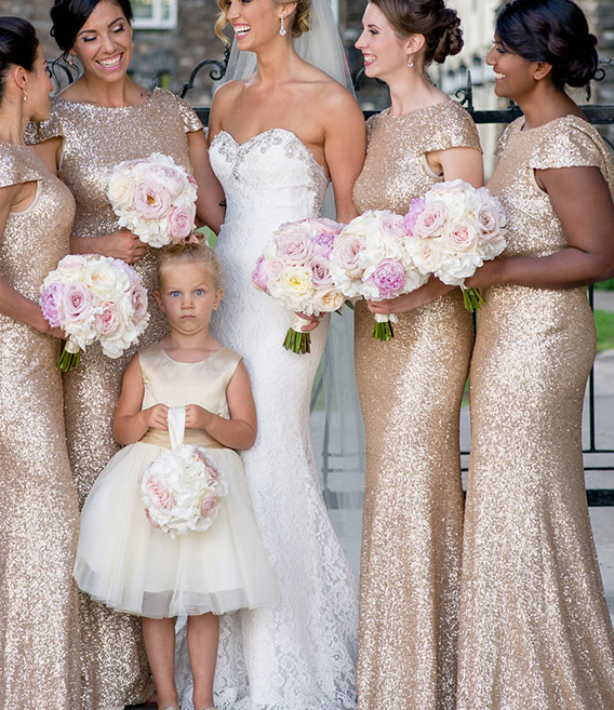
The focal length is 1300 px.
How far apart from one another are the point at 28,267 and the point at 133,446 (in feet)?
2.27

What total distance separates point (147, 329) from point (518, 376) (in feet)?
4.44

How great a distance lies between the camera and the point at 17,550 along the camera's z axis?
165 inches

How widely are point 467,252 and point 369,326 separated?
65cm

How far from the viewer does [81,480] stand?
4584mm

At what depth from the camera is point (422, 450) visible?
4.39m

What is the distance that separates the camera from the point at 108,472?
4.35 metres

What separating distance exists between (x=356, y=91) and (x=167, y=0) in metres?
27.2

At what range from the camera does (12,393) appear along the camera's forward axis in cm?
419

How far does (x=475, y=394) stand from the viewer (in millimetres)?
4313

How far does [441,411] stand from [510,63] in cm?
117

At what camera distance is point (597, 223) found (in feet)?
13.3

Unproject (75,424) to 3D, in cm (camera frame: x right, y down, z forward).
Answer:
(-82, 24, 457)

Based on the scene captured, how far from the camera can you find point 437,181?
436cm

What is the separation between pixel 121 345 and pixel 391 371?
929 mm

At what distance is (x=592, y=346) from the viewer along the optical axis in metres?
4.28

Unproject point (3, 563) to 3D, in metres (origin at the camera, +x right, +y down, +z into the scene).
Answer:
(-0.98, 0.68, 4.20)

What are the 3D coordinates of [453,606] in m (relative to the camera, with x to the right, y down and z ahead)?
(0.50, 0.85, 4.41)
